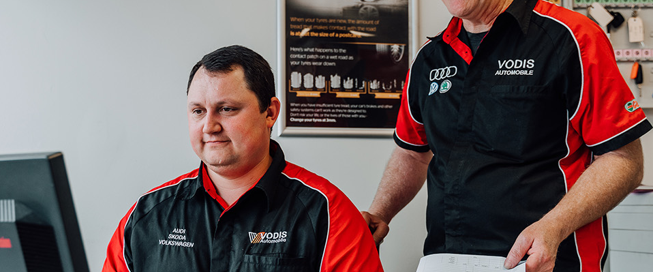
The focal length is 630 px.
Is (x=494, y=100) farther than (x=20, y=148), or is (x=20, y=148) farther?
(x=20, y=148)

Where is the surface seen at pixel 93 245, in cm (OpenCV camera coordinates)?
(-85, 40, 224)

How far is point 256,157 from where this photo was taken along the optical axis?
1.44m

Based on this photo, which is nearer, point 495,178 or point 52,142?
point 495,178

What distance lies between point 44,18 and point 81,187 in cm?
63

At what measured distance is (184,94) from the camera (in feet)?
7.55

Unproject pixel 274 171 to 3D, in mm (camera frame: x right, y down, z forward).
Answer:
(-121, 81, 1442)

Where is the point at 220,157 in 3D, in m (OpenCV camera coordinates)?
(-0.24, 0.05, 1.39)

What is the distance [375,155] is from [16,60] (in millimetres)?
1369

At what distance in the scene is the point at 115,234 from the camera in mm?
1498

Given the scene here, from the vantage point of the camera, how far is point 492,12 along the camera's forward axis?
4.91ft

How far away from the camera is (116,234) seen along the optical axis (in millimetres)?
1485

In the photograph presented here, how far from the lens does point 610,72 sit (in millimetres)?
1390

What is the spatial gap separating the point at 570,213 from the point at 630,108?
277mm

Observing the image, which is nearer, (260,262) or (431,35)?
(260,262)

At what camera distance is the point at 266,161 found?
148cm

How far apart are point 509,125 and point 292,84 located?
1094 mm

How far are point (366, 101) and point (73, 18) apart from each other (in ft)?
3.72

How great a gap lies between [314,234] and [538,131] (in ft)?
1.77

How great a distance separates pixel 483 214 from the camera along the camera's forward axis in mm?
1435

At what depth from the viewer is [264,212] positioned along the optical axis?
4.69 feet
